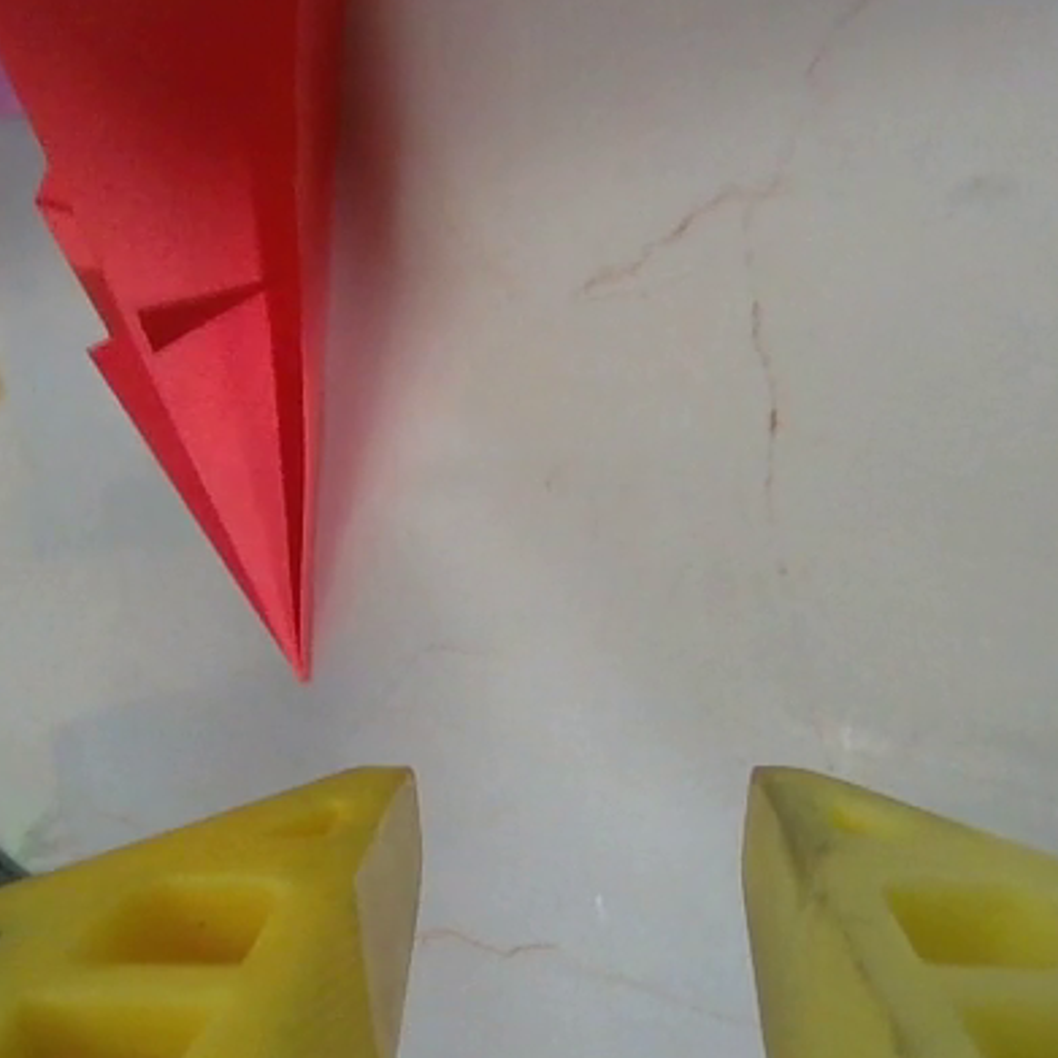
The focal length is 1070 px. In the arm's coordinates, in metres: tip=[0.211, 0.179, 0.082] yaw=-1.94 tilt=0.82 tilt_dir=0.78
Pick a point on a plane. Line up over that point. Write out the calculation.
Plane: at (182, 142)
Where the gripper would land: (957, 622)
Gap right in the image: about -0.145 m
Gap up in the image: about 0.073 m
Image right, in the arm's axes = (cos(yaw), sin(yaw)) = (cos(-1.94), sin(-1.94)) = (-0.361, -0.933)
Image up, in the arm's axes = (-sin(yaw), cos(yaw)) = (0.933, -0.361)
Move = gap right * image right + gap up * image up = -0.145 * (-0.361, -0.933) + 0.073 * (0.933, -0.361) = (0.120, 0.109) m
Goal = tip + move = (0.211, 0.179) + (0.120, 0.109) = (0.331, 0.288) m
Distance to move = sqrt(0.120^2 + 0.109^2) = 0.162 m
Already lined up (within 0.02 m)? 0.162 >= 0.02, so no
